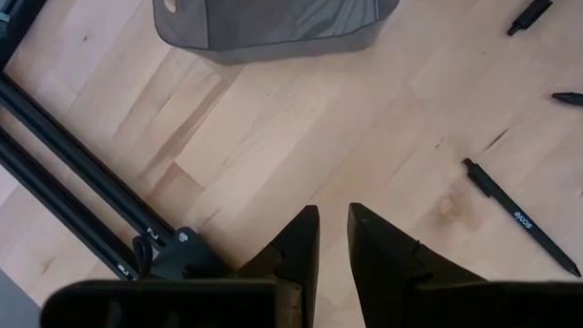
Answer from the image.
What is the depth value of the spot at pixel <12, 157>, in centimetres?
36
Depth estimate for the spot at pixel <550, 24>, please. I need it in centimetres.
27
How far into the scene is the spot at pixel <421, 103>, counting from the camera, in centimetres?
30
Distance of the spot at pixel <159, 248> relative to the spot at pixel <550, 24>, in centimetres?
44
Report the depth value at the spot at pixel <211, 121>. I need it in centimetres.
33
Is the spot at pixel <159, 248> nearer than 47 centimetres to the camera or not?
yes
